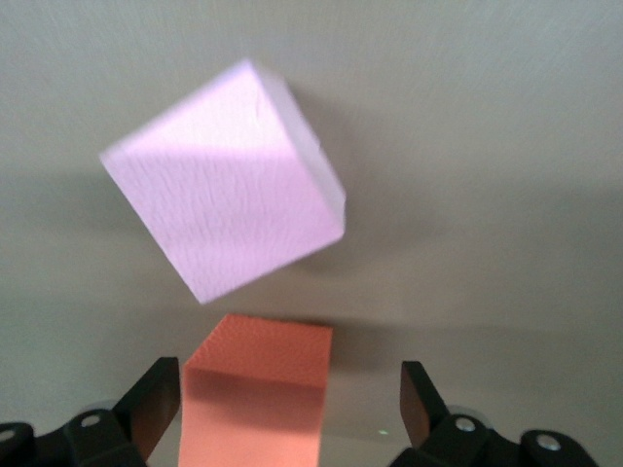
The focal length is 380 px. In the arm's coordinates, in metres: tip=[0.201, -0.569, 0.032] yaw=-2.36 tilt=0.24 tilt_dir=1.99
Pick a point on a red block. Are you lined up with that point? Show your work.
Red block: at (259, 388)
Where the gripper would land: (290, 380)
Gap right in the picture ≈ -0.009 m
Gap up in the picture ≈ 0.009 m (as if seen from straight overhead; perspective puts the point's pixel below the landing spot)
Picture right, in the arm's axes = (cos(yaw), sin(yaw)) = (cos(-2.36), sin(-2.36)) = (-0.710, -0.704)
Picture up, in the arm's axes = (-sin(yaw), cos(yaw)) = (0.704, -0.710)
Move = gap right × picture right + gap up × picture up = -0.009 × (-0.710, -0.704) + 0.009 × (0.704, -0.710) = (0.013, 0.000) m
New position = tip + move = (0.201, -0.569) + (0.013, 0.000) = (0.214, -0.569) m
Distance to move = √(0.013² + 0.000²) = 0.013 m
Lined up (within 0.02 m)? 0.013 < 0.02, so yes
